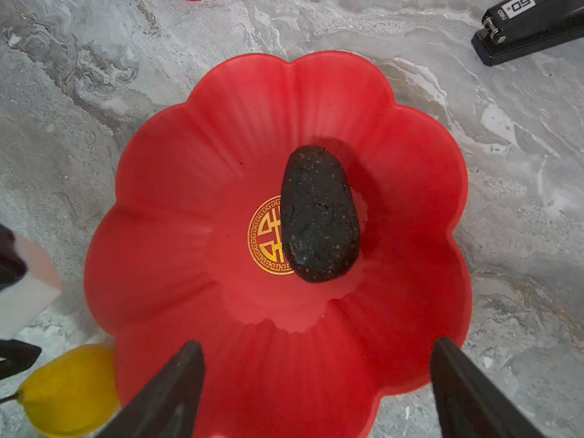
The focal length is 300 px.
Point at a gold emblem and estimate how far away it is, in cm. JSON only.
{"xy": [266, 234], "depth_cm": 23.8}
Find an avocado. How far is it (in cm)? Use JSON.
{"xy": [319, 211], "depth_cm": 18.0}
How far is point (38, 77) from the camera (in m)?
0.36
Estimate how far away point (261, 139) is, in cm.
25.7
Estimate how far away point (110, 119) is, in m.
0.31
